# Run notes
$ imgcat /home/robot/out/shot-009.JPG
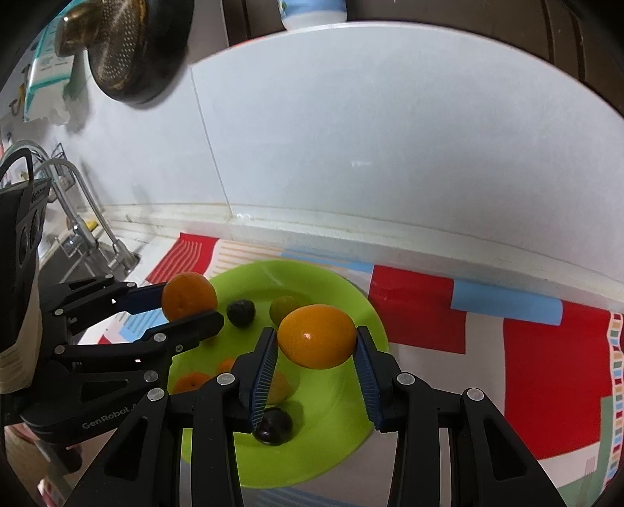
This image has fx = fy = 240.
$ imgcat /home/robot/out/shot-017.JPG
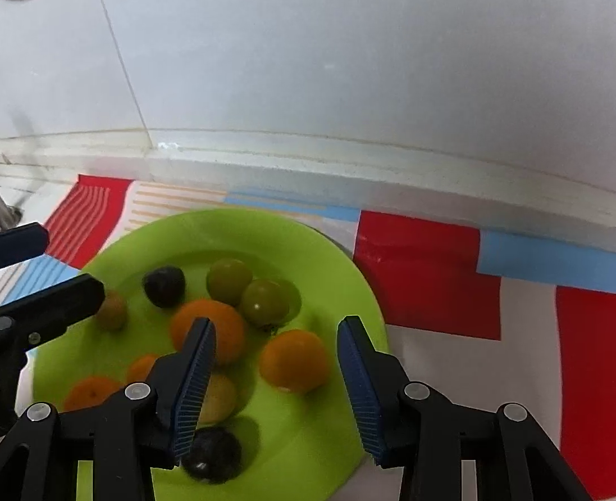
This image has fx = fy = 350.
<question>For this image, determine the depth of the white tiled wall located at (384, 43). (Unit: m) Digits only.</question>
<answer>0.165</answer>
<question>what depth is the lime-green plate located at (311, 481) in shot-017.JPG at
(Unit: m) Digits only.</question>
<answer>0.131</answer>
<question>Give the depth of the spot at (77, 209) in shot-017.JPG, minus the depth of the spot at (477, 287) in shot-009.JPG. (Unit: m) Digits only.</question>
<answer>0.075</answer>
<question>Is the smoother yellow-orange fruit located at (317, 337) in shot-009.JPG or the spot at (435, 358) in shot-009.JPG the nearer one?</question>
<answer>smoother yellow-orange fruit located at (317, 337) in shot-009.JPG</answer>
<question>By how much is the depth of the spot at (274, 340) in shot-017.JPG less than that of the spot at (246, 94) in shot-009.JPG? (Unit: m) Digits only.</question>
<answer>0.027</answer>
